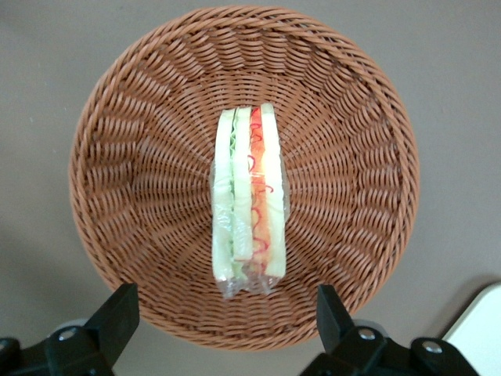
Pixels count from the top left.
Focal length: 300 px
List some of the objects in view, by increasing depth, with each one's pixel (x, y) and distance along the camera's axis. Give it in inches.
wrapped sandwich: [249, 193], 8.2 in
brown wicker basket: [141, 158], 11.4 in
white plastic object: [477, 333], 13.1 in

